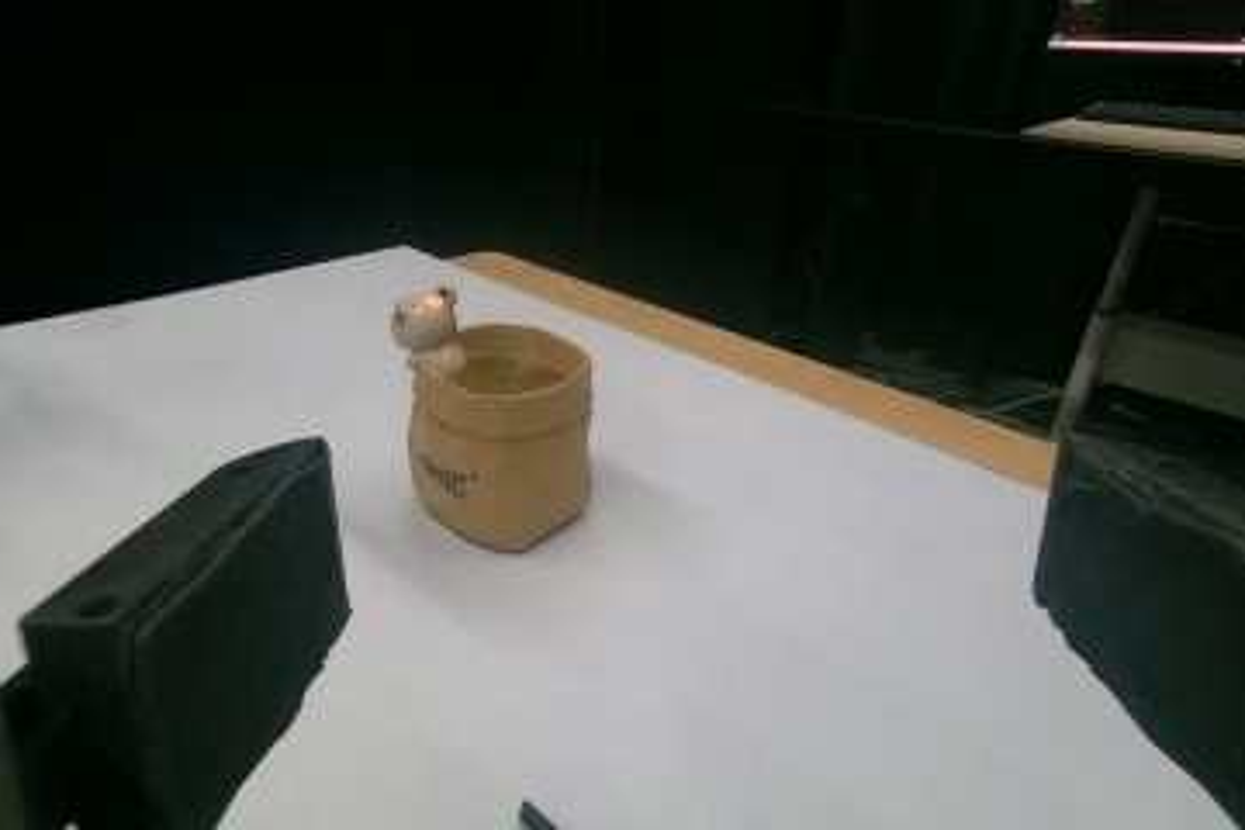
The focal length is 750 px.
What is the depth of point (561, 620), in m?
0.292
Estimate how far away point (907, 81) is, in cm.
166.2
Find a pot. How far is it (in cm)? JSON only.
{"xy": [499, 430], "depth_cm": 29.5}
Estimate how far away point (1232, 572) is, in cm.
6.3
